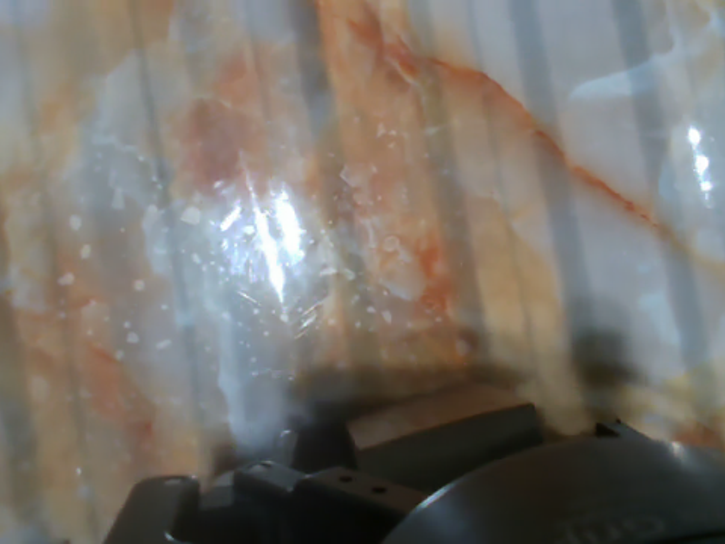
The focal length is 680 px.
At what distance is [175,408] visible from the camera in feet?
0.868

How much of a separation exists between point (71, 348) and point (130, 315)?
0.026 m

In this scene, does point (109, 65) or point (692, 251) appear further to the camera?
point (692, 251)

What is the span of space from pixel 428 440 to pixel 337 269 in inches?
3.82

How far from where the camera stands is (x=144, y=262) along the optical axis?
267 mm

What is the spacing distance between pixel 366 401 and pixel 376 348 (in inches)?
0.85

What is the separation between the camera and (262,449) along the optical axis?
0.268m

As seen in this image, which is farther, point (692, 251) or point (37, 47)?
point (692, 251)

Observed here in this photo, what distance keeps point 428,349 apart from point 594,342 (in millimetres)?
69

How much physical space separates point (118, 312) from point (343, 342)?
90mm

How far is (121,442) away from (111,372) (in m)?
0.027

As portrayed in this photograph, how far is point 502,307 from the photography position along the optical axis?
0.926 feet

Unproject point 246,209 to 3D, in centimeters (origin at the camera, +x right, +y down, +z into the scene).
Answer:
(-4.7, -2.5, 27.3)

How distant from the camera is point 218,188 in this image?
0.892 feet

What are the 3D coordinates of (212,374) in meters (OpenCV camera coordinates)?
(-0.059, 0.040, 0.267)

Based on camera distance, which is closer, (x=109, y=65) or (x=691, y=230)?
(x=109, y=65)

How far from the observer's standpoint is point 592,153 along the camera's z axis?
0.291 m

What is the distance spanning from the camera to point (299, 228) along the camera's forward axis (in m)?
0.275

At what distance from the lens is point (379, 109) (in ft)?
0.924

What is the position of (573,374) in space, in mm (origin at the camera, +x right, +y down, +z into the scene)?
(86, 42, 284)

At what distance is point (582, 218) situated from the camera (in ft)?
0.947
